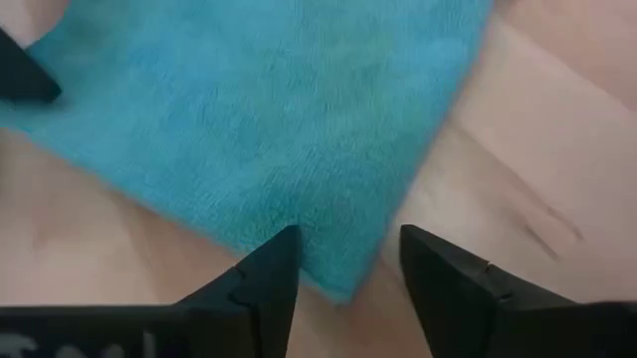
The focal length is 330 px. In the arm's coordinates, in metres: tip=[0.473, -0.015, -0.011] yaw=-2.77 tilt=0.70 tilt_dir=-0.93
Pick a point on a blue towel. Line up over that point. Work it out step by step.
Blue towel: pixel (251, 109)
Going straight down, the gripper lands at: (351, 235)
Gap right in the image: about -0.038 m
Gap up in the image: about 0.050 m
Image right, in the arm's axes = (cos(yaw), sin(yaw)) = (cos(-2.77), sin(-2.77)) = (-0.932, -0.363)
Image up, in the arm's axes = (-sin(yaw), cos(yaw)) = (0.363, -0.932)
Move = gap right * image right + gap up * image up = -0.038 * (-0.932, -0.363) + 0.050 * (0.363, -0.932) = (0.054, -0.033) m
Target = tip + move = (0.473, -0.015) + (0.054, -0.033) = (0.527, -0.048) m
Distance to move = sqrt(0.054^2 + (-0.033)^2) = 0.063 m
Lined up before the move (within 0.02 m)? 0.063 >= 0.02, so no
